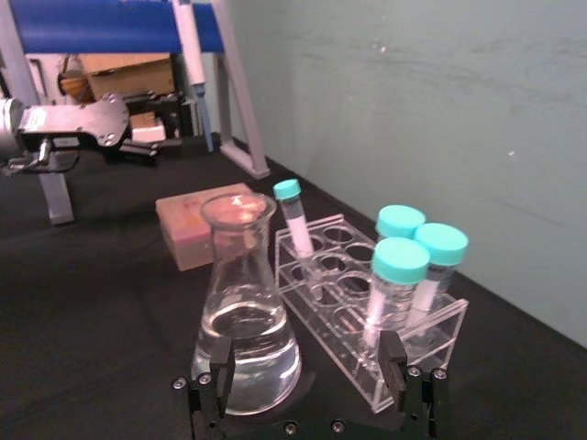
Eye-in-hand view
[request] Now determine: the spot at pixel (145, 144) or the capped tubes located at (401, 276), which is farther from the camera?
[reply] The spot at pixel (145, 144) lies farther out.
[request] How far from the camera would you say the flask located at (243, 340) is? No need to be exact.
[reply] About 238 mm from the camera.
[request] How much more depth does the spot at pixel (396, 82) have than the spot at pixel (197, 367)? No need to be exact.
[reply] The spot at pixel (396, 82) is 479 mm farther back.
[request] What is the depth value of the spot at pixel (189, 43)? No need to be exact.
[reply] Depth: 500 mm.
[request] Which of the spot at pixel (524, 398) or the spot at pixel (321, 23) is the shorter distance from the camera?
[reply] Looks like the spot at pixel (524, 398).
